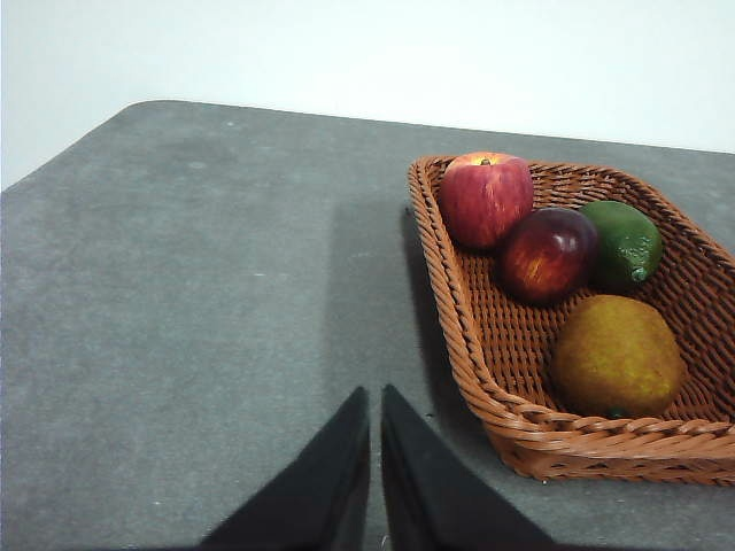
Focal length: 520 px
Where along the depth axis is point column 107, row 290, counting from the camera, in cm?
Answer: 33.6cm
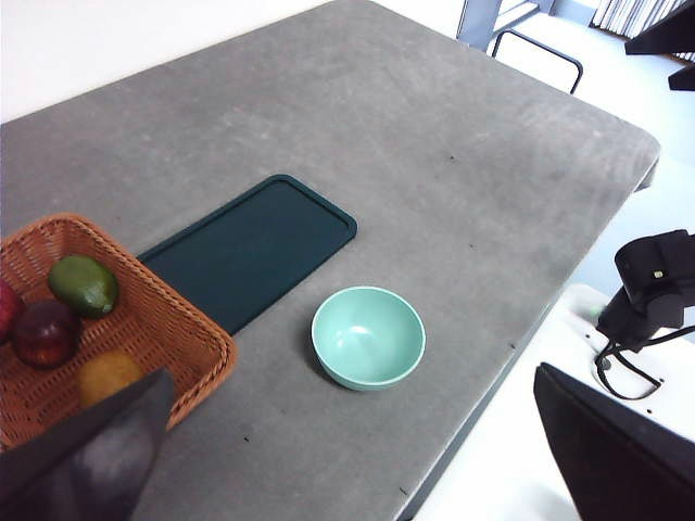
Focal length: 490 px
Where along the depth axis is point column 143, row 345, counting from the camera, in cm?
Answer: 52.8cm
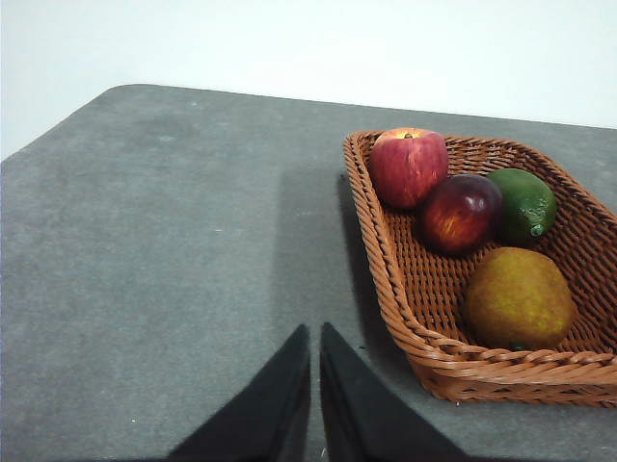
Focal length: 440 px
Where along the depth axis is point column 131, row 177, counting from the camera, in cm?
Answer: 43.4cm
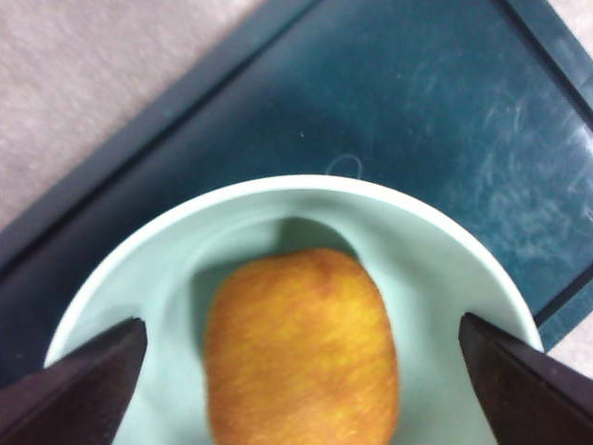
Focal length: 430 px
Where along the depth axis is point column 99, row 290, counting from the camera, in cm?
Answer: 10.1cm
